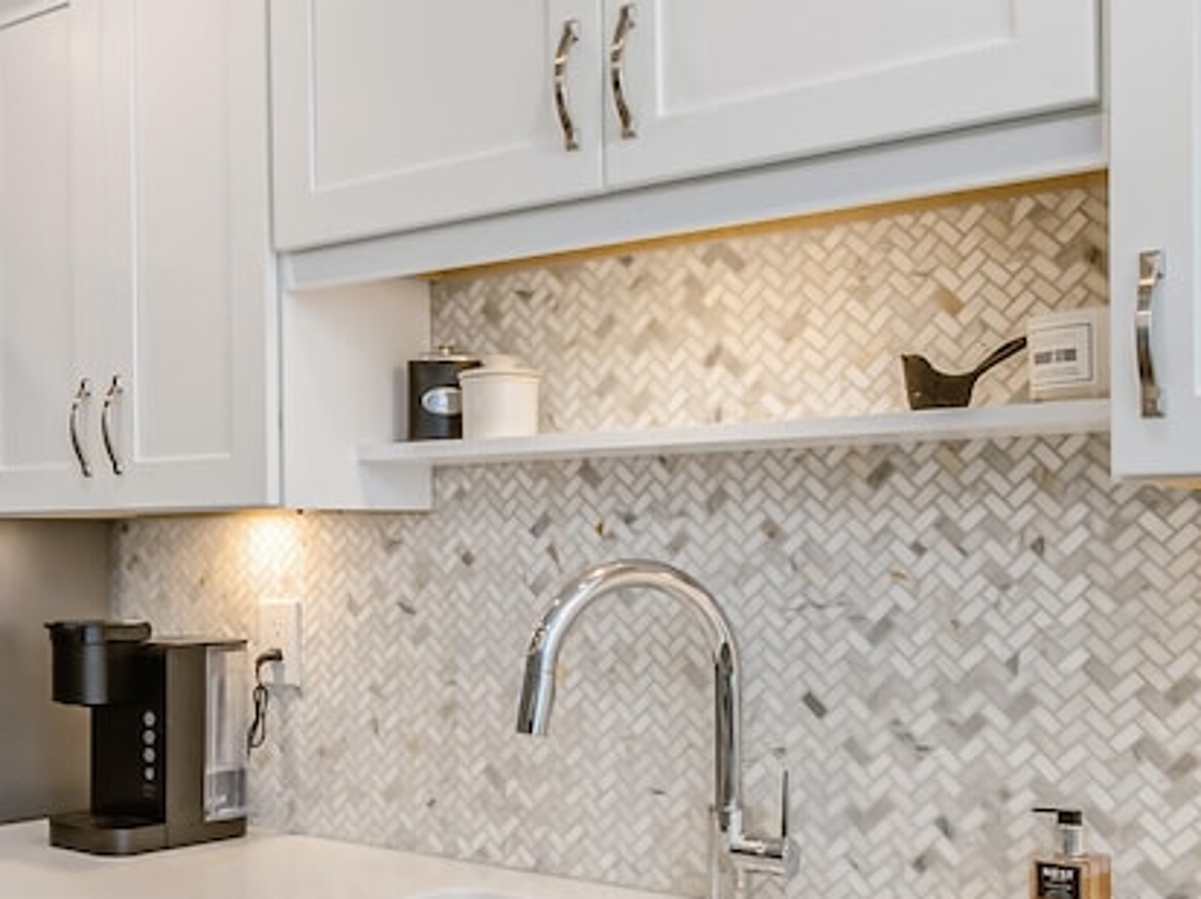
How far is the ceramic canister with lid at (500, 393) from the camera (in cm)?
201.6
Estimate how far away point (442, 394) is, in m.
2.127
